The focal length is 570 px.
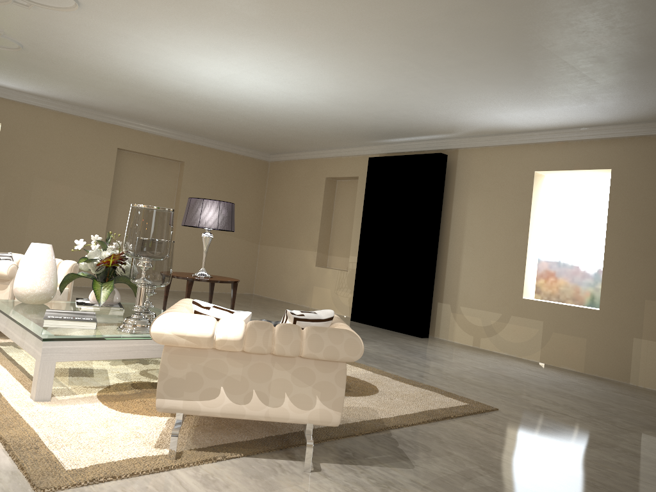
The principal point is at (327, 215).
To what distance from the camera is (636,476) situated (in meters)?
2.61

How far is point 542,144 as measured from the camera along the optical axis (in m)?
5.94

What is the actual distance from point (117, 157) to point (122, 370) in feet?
17.3

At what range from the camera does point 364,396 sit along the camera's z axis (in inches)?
135

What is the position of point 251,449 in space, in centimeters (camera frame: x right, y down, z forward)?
(-32, 97, 235)

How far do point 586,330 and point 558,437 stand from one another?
256 cm

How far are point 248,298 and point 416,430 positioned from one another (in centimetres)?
592

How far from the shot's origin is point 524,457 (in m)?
2.69

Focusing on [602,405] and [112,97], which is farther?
[112,97]

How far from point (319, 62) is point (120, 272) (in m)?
2.26

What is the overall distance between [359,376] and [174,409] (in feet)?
6.46

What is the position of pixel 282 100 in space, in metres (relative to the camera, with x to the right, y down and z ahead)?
(-0.47, -1.20, 5.94)

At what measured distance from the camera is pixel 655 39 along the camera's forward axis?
11.3ft

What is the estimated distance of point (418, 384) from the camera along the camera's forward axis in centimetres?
396

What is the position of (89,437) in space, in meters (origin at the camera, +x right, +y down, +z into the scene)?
(-0.96, 0.89, 2.28)

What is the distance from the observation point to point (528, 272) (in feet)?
19.5

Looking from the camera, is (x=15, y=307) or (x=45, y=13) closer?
(x=45, y=13)

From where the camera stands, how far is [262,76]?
5.17 meters

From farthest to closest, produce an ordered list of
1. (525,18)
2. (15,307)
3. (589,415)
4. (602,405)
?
(15,307) → (602,405) → (589,415) → (525,18)

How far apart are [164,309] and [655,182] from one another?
4521mm

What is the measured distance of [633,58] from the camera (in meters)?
3.77

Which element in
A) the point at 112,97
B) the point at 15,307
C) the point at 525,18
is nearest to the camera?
the point at 525,18

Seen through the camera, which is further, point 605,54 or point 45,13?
point 45,13
